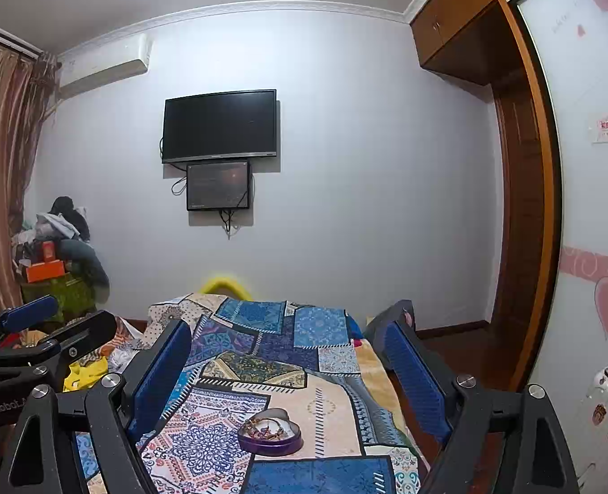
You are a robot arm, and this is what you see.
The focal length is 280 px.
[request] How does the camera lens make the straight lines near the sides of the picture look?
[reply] The lines near the sides look curved, as with a wide-angle lens.
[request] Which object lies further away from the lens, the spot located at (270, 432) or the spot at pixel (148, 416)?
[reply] the spot located at (270, 432)
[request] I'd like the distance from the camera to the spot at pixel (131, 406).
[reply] 7.0 centimeters
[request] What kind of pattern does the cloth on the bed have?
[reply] A patchwork of ornate printed squares
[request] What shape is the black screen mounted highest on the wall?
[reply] Rectangular
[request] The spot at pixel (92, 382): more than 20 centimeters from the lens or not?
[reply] yep
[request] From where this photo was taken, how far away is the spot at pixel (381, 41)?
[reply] 157.5 centimeters
